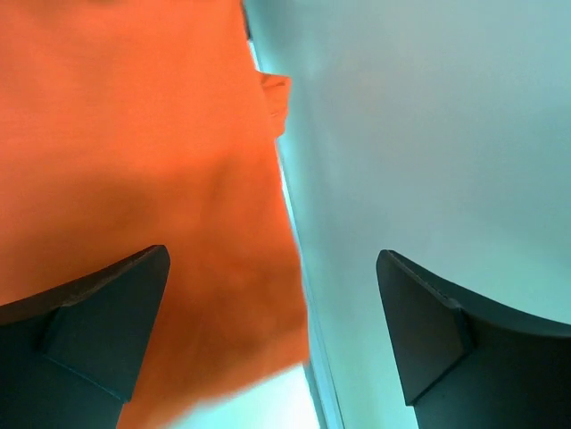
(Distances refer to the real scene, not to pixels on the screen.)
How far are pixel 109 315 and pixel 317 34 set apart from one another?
0.193 m

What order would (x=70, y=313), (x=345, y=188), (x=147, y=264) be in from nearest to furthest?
(x=70, y=313) < (x=147, y=264) < (x=345, y=188)

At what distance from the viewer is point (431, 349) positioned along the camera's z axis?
0.317 ft

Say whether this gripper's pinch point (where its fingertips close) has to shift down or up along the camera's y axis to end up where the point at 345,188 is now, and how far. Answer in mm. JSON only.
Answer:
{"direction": "up", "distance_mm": 37}

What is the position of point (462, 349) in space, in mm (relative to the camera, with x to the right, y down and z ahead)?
(41, 30, 80)

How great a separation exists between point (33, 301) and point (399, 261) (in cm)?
11.2

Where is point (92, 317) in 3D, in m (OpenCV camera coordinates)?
(-0.052, 0.026, 0.093)

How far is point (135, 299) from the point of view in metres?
0.120

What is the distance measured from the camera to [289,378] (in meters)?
0.246

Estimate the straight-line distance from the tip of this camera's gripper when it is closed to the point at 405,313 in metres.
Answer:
0.059

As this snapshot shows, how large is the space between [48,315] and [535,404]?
0.325ft

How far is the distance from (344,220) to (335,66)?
0.096 meters

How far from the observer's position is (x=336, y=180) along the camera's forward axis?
0.231 meters

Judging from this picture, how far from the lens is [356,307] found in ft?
0.821

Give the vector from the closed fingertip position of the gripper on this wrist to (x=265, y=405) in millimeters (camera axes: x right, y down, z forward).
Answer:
(-8, 111, 89)

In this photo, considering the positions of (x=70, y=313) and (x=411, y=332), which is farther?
(x=411, y=332)

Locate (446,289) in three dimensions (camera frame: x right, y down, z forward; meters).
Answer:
(0.046, 0.020, 0.100)

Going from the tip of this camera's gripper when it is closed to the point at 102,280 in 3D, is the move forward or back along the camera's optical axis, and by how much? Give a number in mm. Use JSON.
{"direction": "back", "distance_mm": 46}

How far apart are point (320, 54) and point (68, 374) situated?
0.204 m

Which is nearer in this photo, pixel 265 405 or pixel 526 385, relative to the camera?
pixel 526 385

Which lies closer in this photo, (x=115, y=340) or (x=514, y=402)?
(x=514, y=402)

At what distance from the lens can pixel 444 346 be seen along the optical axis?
0.089 meters

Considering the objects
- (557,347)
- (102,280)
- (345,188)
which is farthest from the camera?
(345,188)

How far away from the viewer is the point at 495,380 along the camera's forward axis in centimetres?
6.8

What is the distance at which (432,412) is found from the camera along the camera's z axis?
96 mm

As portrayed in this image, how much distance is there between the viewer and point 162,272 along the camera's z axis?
0.486ft
